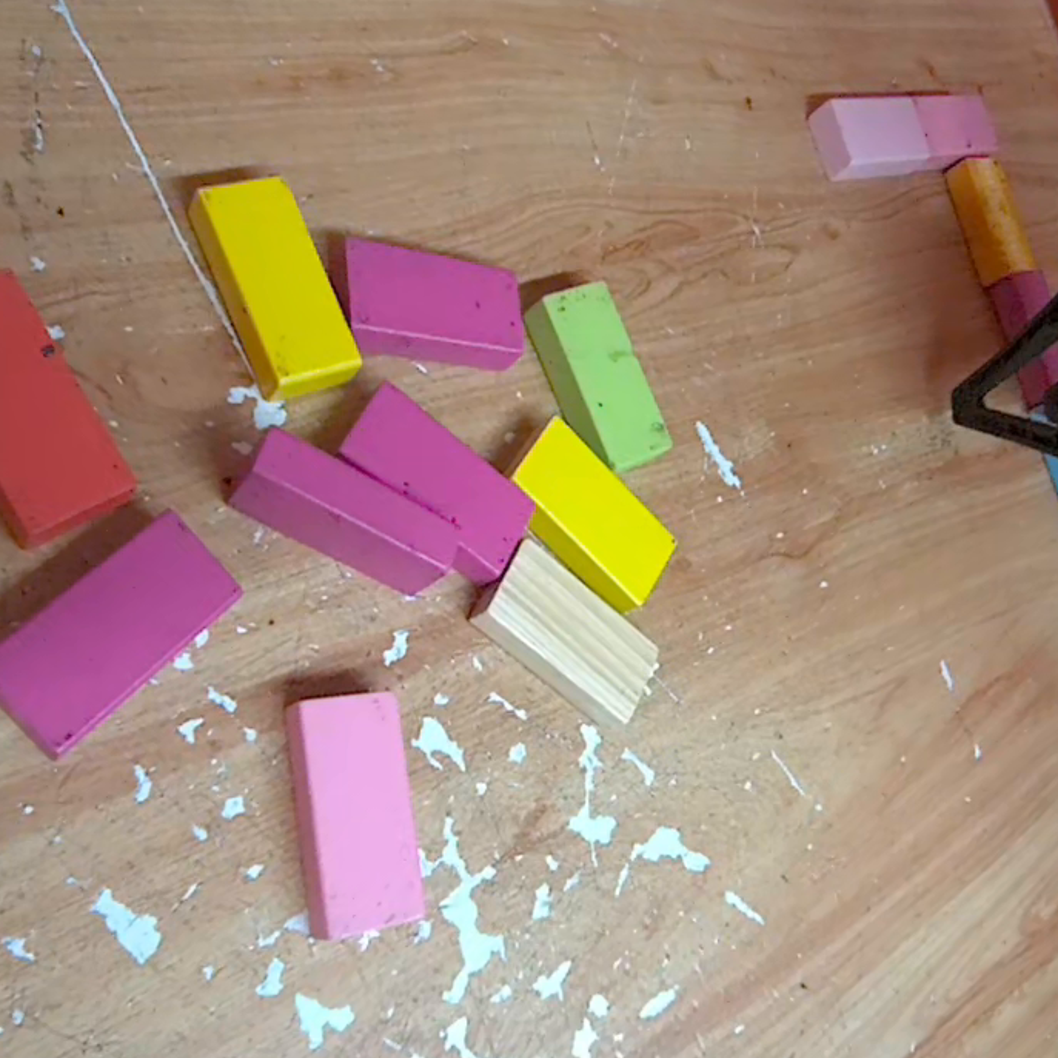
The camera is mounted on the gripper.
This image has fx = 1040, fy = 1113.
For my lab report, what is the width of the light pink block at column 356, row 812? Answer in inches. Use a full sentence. The width of the light pink block at column 356, row 812 is 1.2 in.
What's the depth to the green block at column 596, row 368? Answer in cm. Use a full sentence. The green block at column 596, row 368 has a depth from the camera of 35.3 cm.
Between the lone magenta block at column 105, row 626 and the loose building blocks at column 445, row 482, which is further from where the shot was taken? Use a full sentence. Out of the loose building blocks at column 445, row 482 and the lone magenta block at column 105, row 626, the one further from the camera is the loose building blocks.
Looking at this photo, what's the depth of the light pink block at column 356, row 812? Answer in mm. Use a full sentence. From the viewpoint of this photo, the light pink block at column 356, row 812 is 280 mm away.
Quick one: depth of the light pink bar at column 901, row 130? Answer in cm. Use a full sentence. The camera is separated from the light pink bar at column 901, row 130 by 47.5 cm.
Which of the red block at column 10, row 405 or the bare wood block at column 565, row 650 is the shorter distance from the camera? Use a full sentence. For the red block at column 10, row 405 versus the bare wood block at column 565, row 650, closer to the camera is the red block.
